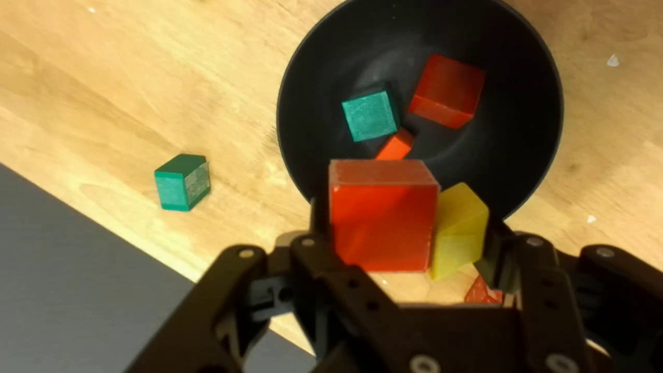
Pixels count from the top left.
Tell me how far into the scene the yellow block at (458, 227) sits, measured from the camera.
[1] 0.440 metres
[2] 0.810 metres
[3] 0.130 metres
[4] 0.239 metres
[3] 0.130 metres
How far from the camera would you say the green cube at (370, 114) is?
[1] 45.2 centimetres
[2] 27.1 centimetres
[2] 27.1 centimetres
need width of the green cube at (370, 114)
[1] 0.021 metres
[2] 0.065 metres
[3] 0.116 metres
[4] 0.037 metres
[4] 0.037 metres
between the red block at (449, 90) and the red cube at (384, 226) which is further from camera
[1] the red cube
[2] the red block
[2] the red block
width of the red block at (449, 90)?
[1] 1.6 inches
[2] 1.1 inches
[1] 1.6 inches
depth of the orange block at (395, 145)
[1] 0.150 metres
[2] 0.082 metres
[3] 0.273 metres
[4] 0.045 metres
[3] 0.273 metres
